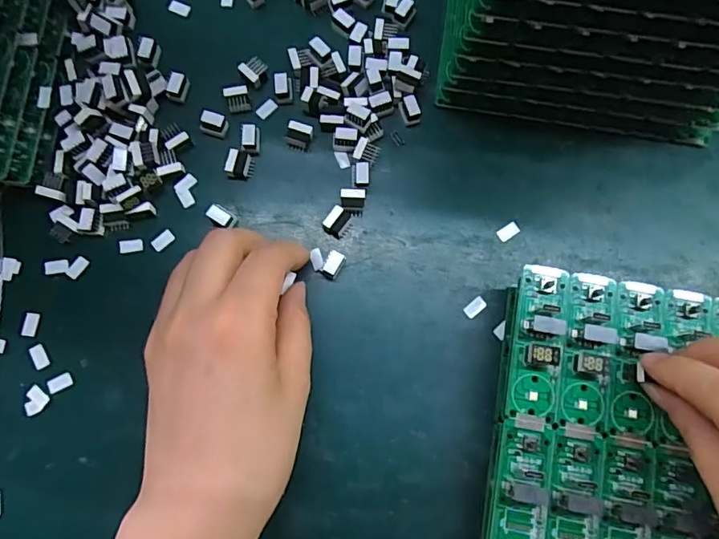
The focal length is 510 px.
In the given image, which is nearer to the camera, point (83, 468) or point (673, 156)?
point (83, 468)

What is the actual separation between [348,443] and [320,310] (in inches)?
2.56

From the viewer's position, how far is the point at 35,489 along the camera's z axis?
23.9 centimetres

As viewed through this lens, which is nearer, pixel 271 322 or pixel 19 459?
pixel 271 322

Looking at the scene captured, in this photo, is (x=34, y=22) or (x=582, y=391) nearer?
(x=582, y=391)

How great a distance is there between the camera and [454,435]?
0.812 ft

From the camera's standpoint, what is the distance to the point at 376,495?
0.240 meters

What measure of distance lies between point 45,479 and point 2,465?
2.1 centimetres

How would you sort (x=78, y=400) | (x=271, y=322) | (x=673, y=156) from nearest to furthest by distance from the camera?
(x=271, y=322)
(x=78, y=400)
(x=673, y=156)

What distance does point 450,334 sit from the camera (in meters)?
0.258

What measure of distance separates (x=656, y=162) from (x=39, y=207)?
32.4 centimetres

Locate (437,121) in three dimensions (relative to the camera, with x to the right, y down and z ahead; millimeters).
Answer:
(43, -81, 279)

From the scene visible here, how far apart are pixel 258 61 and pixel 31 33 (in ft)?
0.358

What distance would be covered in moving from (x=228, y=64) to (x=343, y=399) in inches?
7.49

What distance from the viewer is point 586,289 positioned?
231mm

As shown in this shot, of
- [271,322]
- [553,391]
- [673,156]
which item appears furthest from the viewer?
[673,156]

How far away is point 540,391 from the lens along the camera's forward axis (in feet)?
0.733

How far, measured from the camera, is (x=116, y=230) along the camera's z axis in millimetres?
261

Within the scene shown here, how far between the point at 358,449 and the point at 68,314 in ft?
0.522

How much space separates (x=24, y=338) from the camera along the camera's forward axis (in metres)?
0.252

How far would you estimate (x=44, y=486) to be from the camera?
23.9 cm

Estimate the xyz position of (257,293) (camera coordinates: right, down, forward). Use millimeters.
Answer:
(-39, 9, 196)

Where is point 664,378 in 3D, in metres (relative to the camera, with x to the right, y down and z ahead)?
(0.118, 0.042, 0.197)
